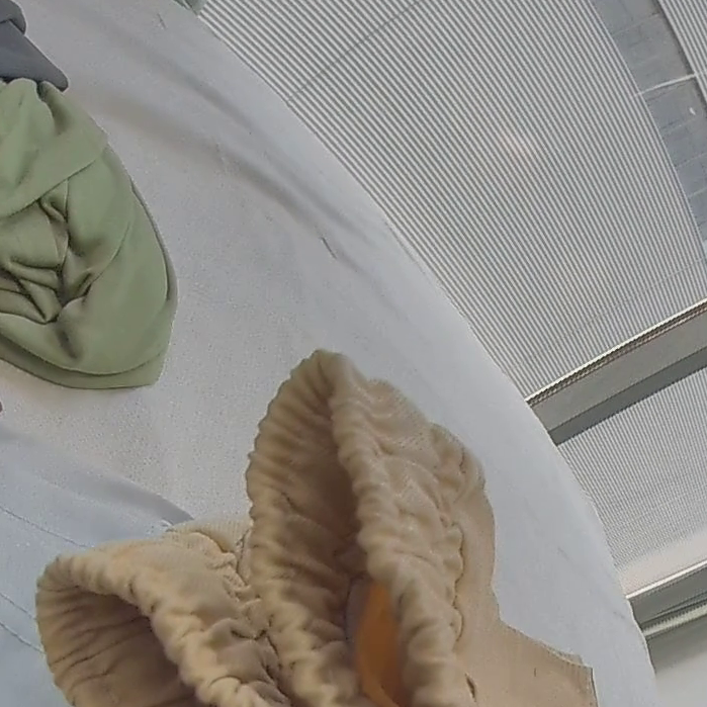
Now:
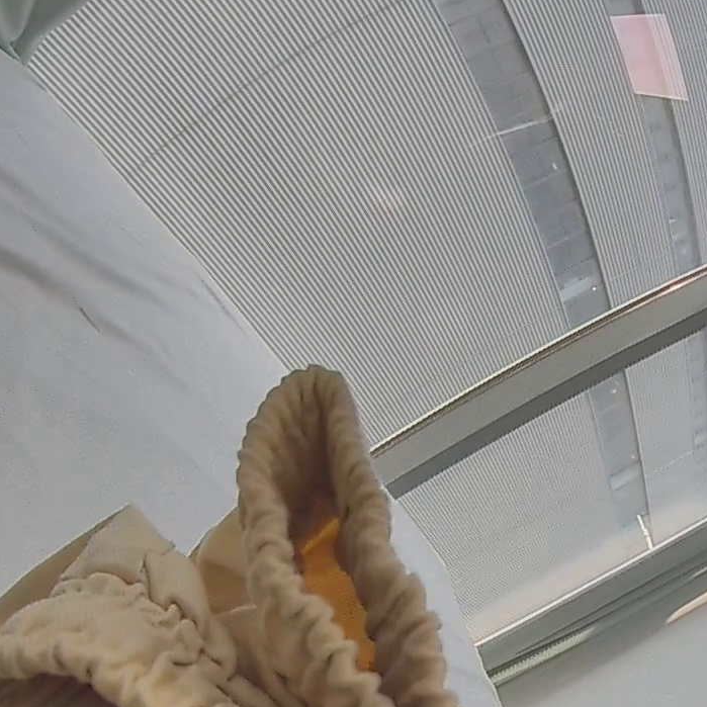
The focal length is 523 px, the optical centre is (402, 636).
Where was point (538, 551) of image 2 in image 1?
[688, 510]
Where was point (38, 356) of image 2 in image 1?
[308, 273]
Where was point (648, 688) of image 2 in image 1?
out of view
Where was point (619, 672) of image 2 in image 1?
out of view
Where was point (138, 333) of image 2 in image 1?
[360, 266]
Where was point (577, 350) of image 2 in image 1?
out of view
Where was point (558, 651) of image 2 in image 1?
[700, 615]
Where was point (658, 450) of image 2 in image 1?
out of view
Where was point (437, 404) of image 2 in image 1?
[597, 355]
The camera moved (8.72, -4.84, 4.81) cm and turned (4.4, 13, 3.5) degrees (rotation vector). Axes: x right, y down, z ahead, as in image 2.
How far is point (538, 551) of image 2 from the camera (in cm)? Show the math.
Same point in image 1: (688, 510)
Lens distortion: too large to triangulate
Depth ≈ 192.4 cm
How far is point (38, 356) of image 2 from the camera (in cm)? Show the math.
Same point in image 1: (308, 273)
Lens distortion: too large to triangulate
Depth ≈ 29.3 cm
